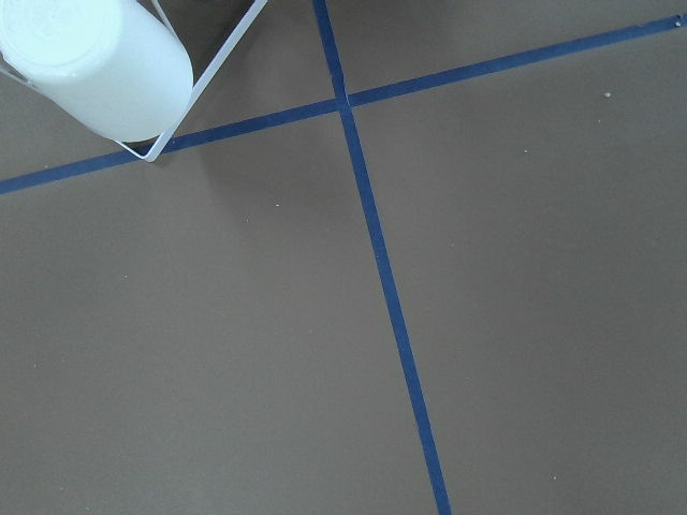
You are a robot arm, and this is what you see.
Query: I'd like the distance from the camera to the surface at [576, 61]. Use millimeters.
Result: 380 mm
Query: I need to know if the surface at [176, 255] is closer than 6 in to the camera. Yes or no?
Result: no
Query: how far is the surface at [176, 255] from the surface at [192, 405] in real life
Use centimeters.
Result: 11.5 cm
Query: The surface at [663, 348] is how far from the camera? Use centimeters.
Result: 38.3 cm
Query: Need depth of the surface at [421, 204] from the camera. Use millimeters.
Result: 381 mm
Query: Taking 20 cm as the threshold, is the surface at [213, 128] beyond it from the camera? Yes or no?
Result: yes
